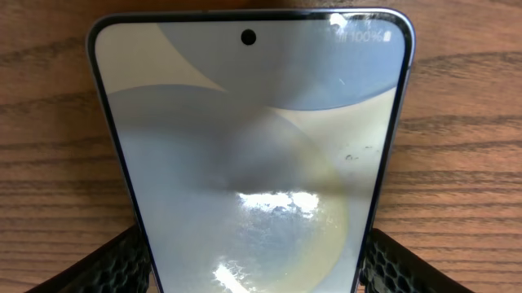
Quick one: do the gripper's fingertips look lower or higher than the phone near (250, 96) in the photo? lower
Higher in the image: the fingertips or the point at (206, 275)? the fingertips
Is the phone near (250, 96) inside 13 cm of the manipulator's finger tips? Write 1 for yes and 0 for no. 1
